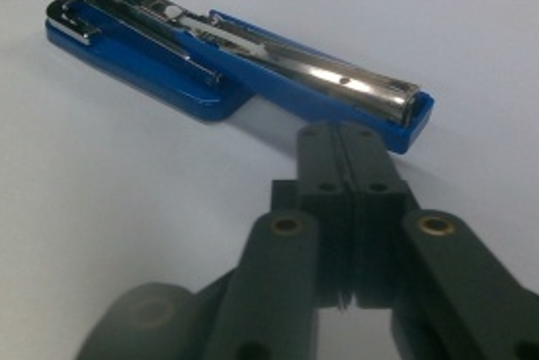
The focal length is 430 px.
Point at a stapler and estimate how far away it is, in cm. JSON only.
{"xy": [225, 63], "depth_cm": 18.2}
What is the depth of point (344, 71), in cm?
16.1
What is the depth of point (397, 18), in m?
0.257
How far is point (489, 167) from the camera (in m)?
0.177
